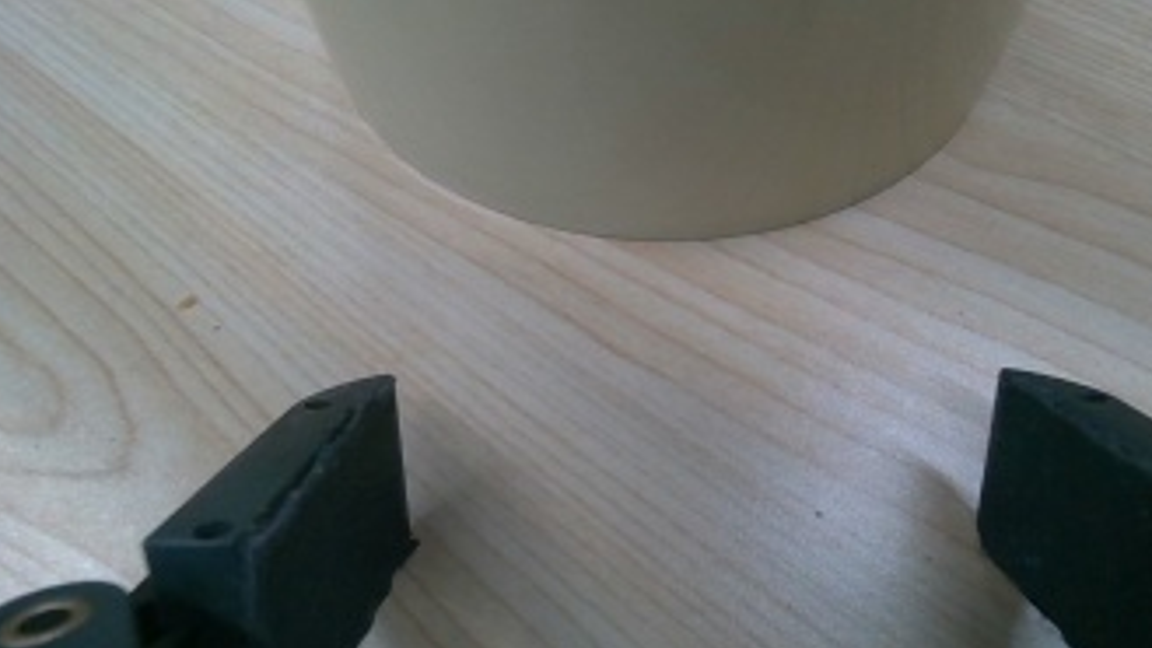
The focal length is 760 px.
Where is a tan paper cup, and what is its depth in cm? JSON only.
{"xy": [639, 89], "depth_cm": 10.0}
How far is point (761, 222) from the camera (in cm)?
12.5
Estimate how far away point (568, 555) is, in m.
0.101
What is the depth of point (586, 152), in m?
0.111
